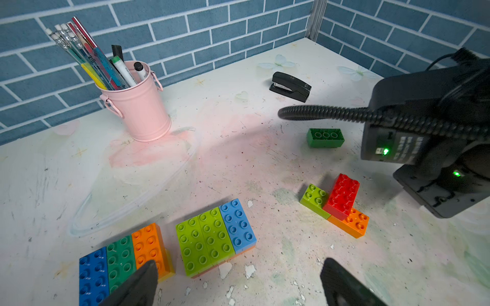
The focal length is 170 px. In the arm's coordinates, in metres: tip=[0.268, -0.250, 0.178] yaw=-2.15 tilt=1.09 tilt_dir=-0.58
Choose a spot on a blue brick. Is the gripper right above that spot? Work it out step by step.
Blue brick: pixel (240, 232)
Going straight down, the gripper lands at: (237, 281)
Offset right in the picture ≈ 0.004 m
Offset up in the picture ≈ 0.051 m
Picture right, in the arm's axes = (cos(yaw), sin(yaw)) = (cos(-2.15), sin(-2.15)) = (-0.547, -0.837)
Picture up, in the arm's axes = (-sin(yaw), cos(yaw)) = (0.837, -0.547)
Move = offset right × picture right + offset up × picture up = 0.004 × (-0.547, -0.837) + 0.051 × (0.837, -0.547) = (0.040, -0.031) m
Target = tip + move = (0.268, -0.250) + (0.040, -0.031) = (0.308, -0.281) m
Distance to move = √(0.040² + (-0.031)²) = 0.051 m
Lined up (within 0.02 m)? 0.051 ≥ 0.02, so no
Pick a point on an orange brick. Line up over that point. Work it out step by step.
Orange brick: pixel (353, 225)
Going straight down, the gripper lands at: (237, 281)
Offset right in the picture ≈ 0.171 m
Offset up in the picture ≈ 0.065 m
Picture right, in the arm's axes = (cos(yaw), sin(yaw)) = (cos(-2.15), sin(-2.15)) = (-0.547, -0.837)
Picture up, in the arm's axes = (-sin(yaw), cos(yaw)) = (0.837, -0.547)
Move = offset right × picture right + offset up × picture up = 0.171 × (-0.547, -0.837) + 0.065 × (0.837, -0.547) = (-0.039, -0.179) m
Target = tip + move = (0.268, -0.250) + (-0.039, -0.179) = (0.229, -0.429) m
Distance to move = √((-0.039)² + (-0.179)²) = 0.183 m
Lined up to begin with (within 0.02 m)? 0.183 ≥ 0.02, so no
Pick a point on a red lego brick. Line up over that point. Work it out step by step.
Red lego brick: pixel (337, 206)
Going straight down, the gripper lands at: (237, 281)
Offset right in the picture ≈ 0.146 m
Offset up in the picture ≈ 0.084 m
Picture right, in the arm's axes = (cos(yaw), sin(yaw)) = (cos(-2.15), sin(-2.15)) = (-0.547, -0.837)
Picture up, in the arm's axes = (-sin(yaw), cos(yaw)) = (0.837, -0.547)
Move = offset right × picture right + offset up × picture up = 0.146 × (-0.547, -0.837) + 0.084 × (0.837, -0.547) = (-0.010, -0.168) m
Target = tip + move = (0.268, -0.250) + (-0.010, -0.168) = (0.258, -0.418) m
Distance to move = √((-0.010)² + (-0.168)²) = 0.168 m
Lined up to begin with (within 0.02 m)? 0.168 ≥ 0.02, so no
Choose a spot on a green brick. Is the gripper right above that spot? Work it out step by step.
Green brick: pixel (315, 196)
Going straight down, the gripper lands at: (237, 281)
Offset right in the picture ≈ 0.127 m
Offset up in the picture ≈ 0.108 m
Picture right, in the arm's axes = (cos(yaw), sin(yaw)) = (cos(-2.15), sin(-2.15)) = (-0.547, -0.837)
Picture up, in the arm's axes = (-sin(yaw), cos(yaw)) = (0.837, -0.547)
Move = offset right × picture right + offset up × picture up = 0.127 × (-0.547, -0.837) + 0.108 × (0.837, -0.547) = (0.021, -0.165) m
Target = tip + move = (0.268, -0.250) + (0.021, -0.165) = (0.289, -0.415) m
Distance to move = √(0.021² + (-0.165)²) = 0.166 m
Lined up (within 0.02 m)? 0.166 ≥ 0.02, so no
